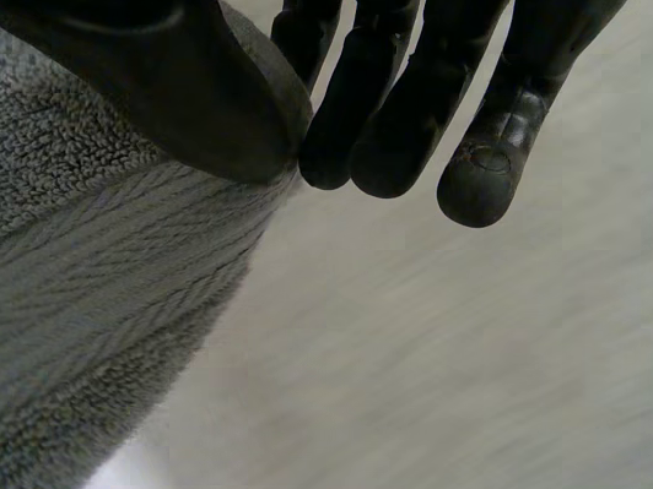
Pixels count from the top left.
Estimate the distance between the camera and the spot at pixel (415, 385). A rough figure will do.
52 cm.

distance from camera to the spot at pixel (525, 449)? A rough figure will do.
51 cm.

I want to know how far the spot at pixel (372, 396) is from the camera. A rough figure will do.
52 cm.

Could you check if the spot at pixel (260, 470) is closer to the camera than 88 cm? (Y/N)
Y.

